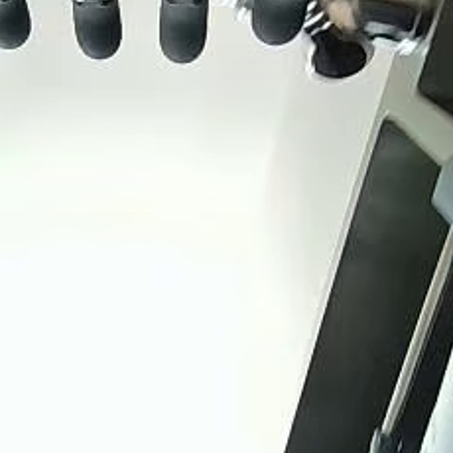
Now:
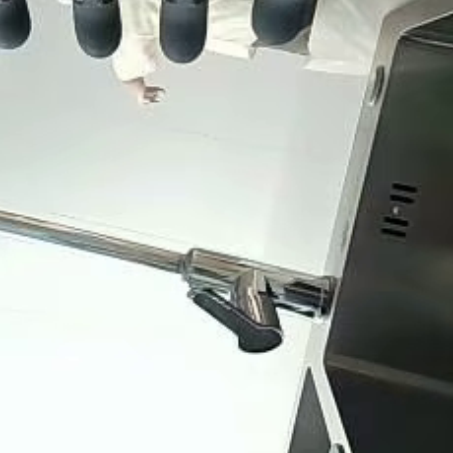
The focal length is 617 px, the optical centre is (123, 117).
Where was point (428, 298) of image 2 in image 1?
out of view
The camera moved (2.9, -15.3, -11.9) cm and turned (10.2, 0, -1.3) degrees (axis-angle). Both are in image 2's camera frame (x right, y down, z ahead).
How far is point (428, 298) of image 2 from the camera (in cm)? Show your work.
Match in image 1: out of view, so can't triangulate
Depth by eye ≈ 53.1 cm
